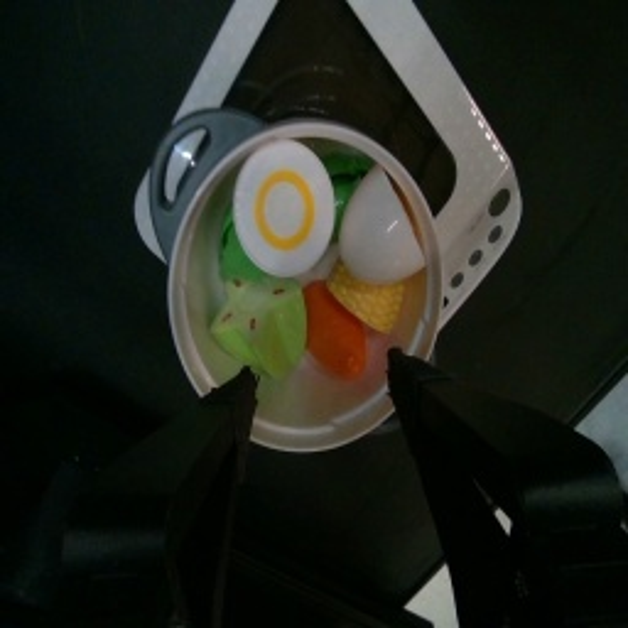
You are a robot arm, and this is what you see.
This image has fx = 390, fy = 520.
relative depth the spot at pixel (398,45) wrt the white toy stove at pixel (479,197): -4 cm.
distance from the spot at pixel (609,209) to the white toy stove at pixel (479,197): 10 cm.
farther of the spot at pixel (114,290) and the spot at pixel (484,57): The spot at pixel (114,290).
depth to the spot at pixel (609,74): 22 cm.
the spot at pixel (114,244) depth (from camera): 24 cm.
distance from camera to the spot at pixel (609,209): 25 cm.
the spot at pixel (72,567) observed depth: 7 cm.
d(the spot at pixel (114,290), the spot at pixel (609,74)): 32 cm.
